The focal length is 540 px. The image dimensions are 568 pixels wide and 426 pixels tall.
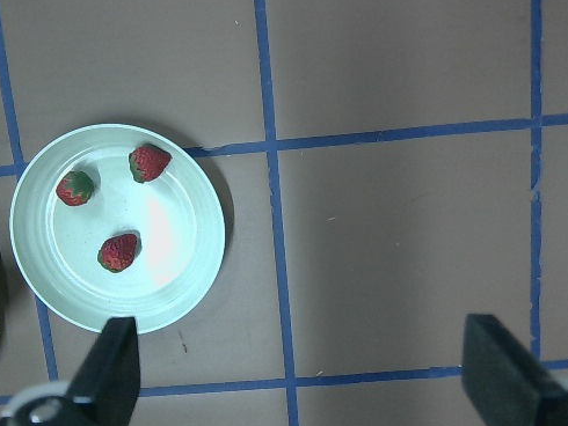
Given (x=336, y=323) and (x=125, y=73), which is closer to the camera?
(x=125, y=73)

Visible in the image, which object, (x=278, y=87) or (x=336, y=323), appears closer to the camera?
(x=278, y=87)

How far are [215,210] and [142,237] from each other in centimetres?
7.8

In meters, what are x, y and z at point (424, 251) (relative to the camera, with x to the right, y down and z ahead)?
(0.132, 0.036, 0.517)

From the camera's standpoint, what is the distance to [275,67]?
482 millimetres

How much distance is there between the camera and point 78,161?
490 mm

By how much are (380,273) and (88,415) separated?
0.435m

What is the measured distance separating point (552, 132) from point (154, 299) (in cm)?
39.6

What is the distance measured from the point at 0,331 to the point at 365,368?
364mm

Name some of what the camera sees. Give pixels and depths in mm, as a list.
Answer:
- strawberries (77,188): 470 mm

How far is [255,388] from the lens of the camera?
546mm

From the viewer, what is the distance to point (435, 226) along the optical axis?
51.2 cm

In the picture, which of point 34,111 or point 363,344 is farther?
point 363,344

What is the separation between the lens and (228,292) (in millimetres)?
525

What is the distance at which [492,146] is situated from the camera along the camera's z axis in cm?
49.7

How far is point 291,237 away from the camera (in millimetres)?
514

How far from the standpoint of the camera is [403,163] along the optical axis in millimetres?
500

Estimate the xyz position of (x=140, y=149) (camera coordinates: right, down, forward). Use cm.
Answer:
(-12.6, -5.6, 47.1)
